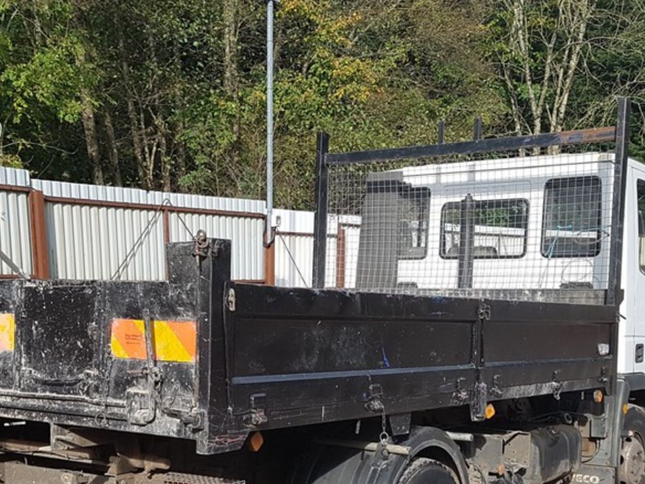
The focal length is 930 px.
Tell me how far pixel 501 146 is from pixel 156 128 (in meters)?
16.4

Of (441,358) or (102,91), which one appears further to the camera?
(102,91)

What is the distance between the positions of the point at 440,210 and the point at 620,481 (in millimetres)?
2415

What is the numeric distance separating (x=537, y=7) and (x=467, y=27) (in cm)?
329

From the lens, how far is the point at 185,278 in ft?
10.6

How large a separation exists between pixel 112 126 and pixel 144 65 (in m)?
1.52

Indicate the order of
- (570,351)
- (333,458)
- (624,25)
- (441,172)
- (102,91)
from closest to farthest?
(333,458)
(570,351)
(441,172)
(102,91)
(624,25)

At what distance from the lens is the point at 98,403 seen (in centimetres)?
347

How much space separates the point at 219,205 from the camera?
14703 mm

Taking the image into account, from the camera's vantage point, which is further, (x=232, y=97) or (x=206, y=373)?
(x=232, y=97)

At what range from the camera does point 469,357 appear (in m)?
4.60

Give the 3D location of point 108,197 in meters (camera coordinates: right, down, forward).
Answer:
(-2.89, -0.59, 12.75)

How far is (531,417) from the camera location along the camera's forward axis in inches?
236

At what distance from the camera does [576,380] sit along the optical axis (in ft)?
18.8

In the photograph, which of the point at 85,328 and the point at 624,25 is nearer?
the point at 85,328

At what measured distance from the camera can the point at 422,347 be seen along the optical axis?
13.9 feet

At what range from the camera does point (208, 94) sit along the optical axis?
21047 mm

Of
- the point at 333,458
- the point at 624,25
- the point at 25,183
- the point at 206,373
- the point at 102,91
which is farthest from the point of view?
the point at 624,25

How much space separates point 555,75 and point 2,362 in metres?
26.4

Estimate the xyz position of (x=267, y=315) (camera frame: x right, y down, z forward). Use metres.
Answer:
(-0.20, 0.27, 3.41)

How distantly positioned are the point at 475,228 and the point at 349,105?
14493 mm

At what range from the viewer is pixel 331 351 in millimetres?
3703

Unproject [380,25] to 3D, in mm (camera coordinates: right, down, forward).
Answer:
(1374, -5047, 22595)
